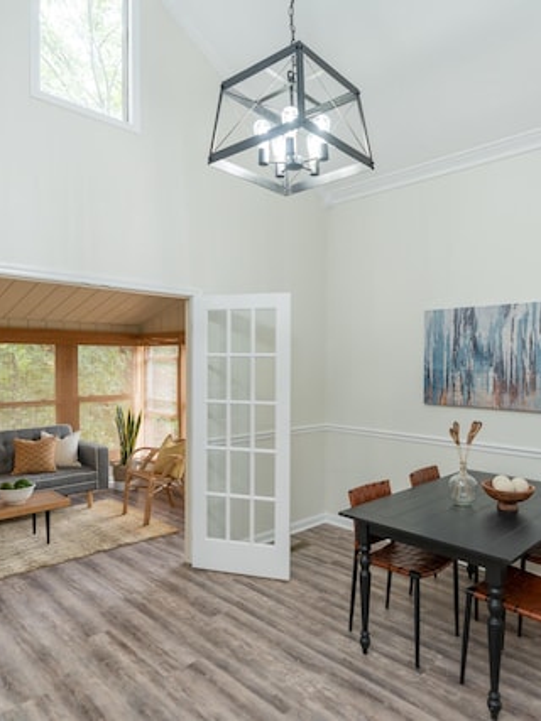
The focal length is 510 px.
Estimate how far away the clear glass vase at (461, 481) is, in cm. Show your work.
Edge pixels: (460, 462), (468, 505)
Actual size ≈ 25.6 cm
Apparent size = √((468 − 460)² + (505 − 462)²) = 44 px
Depth = focal length × actual size / apparent size = 510 × 25.6 / 44 = 296.7 cm
